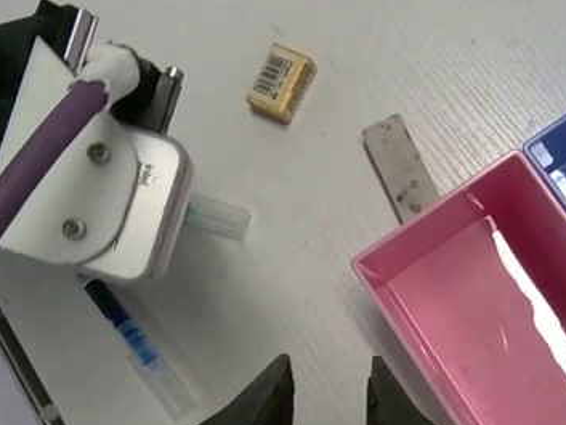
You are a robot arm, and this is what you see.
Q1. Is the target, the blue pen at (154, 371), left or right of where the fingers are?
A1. The answer is left.

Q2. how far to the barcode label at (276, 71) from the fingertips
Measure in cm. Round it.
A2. About 21 centimeters straight-line.

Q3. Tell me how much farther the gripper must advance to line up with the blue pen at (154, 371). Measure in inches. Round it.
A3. Roughly 4 inches ahead of the tips.

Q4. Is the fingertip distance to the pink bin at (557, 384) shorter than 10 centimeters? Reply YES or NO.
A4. NO

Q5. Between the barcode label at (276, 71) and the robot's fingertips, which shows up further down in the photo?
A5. In the photo, the robot's fingertips appear further down.

